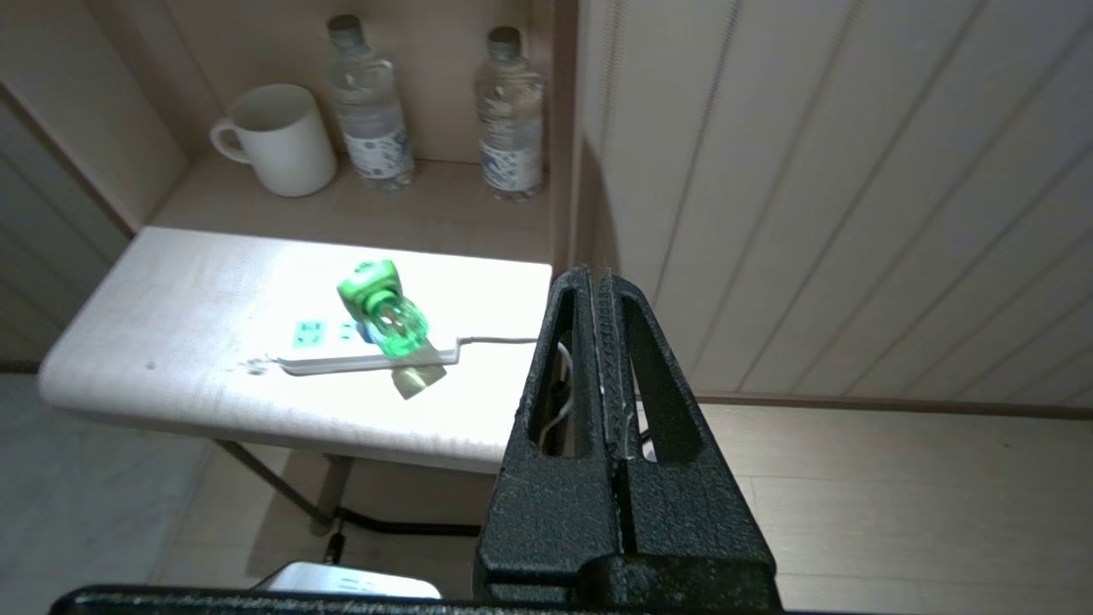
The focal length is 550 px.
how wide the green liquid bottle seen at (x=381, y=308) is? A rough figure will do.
4 cm
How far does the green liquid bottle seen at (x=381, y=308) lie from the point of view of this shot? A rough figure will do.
47 cm
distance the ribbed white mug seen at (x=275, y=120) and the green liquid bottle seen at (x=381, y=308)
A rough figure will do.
35 cm
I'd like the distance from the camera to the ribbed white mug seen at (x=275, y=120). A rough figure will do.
66 cm
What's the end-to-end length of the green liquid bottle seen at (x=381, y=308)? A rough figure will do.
9 cm
